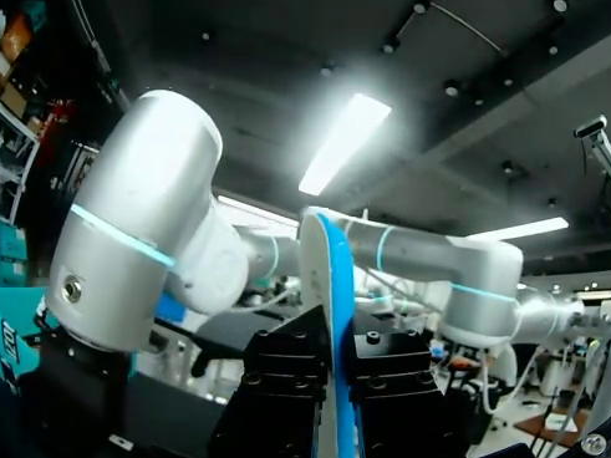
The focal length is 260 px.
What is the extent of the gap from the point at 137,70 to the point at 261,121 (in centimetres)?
184.0

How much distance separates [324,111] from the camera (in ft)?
7.76

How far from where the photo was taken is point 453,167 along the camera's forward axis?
244.6cm

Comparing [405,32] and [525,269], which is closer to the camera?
[405,32]

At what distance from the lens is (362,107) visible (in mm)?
1621

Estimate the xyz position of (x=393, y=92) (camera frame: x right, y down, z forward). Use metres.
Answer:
(0.711, -1.132, 1.883)

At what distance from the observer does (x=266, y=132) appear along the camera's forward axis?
2.94 m

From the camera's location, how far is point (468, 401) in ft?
4.44

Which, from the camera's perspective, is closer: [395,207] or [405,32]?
[405,32]

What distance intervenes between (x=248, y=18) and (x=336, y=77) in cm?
91.9

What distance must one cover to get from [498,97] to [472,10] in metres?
0.64

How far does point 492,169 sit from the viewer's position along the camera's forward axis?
7.262ft

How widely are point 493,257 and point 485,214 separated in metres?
3.48

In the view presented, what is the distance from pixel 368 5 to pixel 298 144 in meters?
1.92

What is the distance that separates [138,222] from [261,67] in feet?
7.88

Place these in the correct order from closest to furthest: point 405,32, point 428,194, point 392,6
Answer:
point 392,6, point 405,32, point 428,194

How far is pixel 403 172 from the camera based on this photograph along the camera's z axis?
2652 mm

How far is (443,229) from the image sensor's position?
3.96 metres

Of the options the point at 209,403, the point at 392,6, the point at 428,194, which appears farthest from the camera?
the point at 428,194

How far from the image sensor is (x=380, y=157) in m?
2.78

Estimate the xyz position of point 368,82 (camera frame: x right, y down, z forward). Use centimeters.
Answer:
(49.7, -120.1, 187.7)

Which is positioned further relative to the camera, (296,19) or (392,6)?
(296,19)

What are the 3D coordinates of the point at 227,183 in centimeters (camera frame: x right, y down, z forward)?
(-146.2, -81.9, 467.5)
